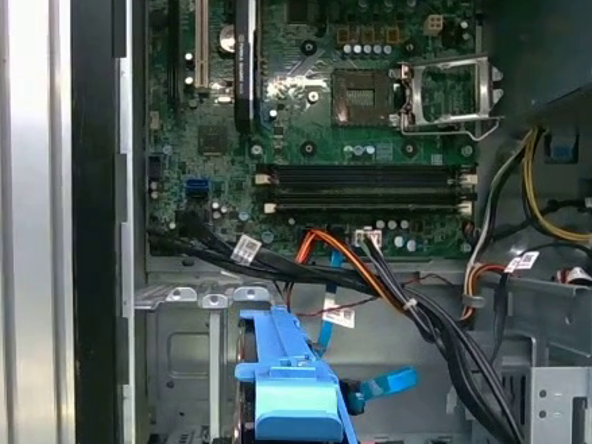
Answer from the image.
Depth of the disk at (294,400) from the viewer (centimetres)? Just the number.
11.2
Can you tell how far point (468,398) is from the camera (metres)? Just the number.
0.304
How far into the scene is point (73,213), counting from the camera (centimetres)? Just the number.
23.5
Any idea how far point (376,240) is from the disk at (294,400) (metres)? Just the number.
0.278
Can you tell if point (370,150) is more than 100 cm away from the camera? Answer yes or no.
no
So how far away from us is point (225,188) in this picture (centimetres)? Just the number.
39.7
